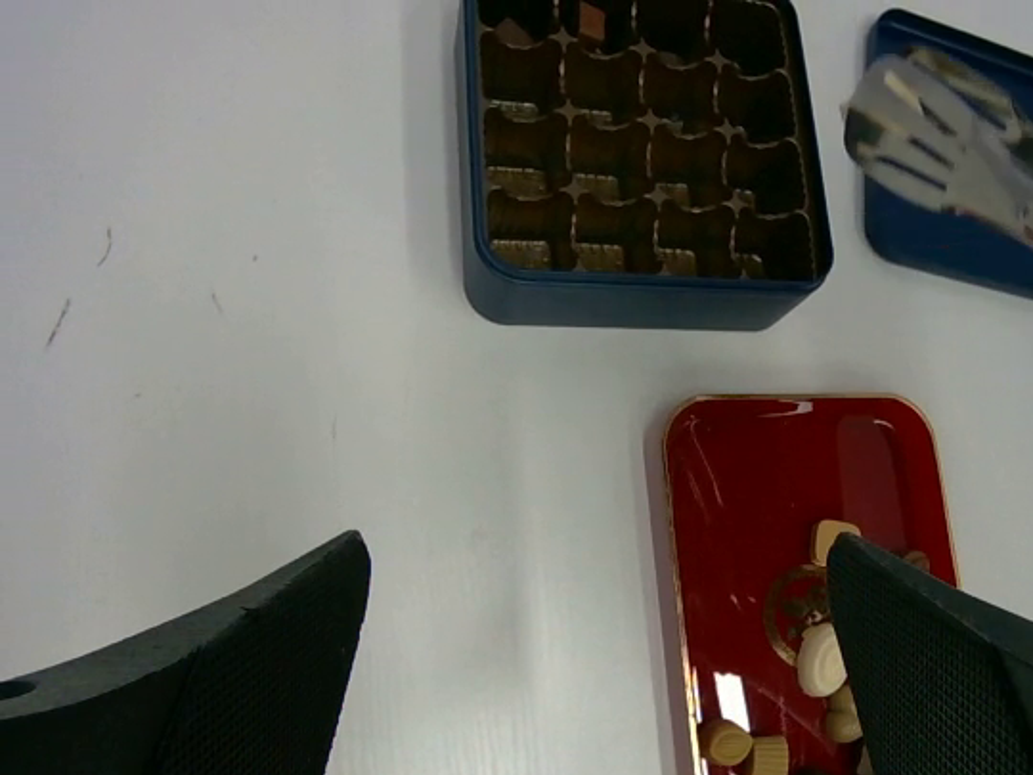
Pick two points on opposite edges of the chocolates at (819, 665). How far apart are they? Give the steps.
True span ~ 3.4 cm
Endpoints: (809, 628), (827, 695)
Apparent span = sqrt((827 - 809)**2 + (695 - 628)**2) = 69 px
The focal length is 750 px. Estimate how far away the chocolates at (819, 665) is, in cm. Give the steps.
Depth = focal length * true span / apparent span = 750 * 3.4 / 69 = 37.0 cm
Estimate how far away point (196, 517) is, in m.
0.329
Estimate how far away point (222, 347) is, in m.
0.347
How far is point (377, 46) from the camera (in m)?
0.400
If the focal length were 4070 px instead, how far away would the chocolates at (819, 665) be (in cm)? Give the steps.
Depth = focal length * true span / apparent span = 4070 * 3.4 / 69 = 200.6 cm
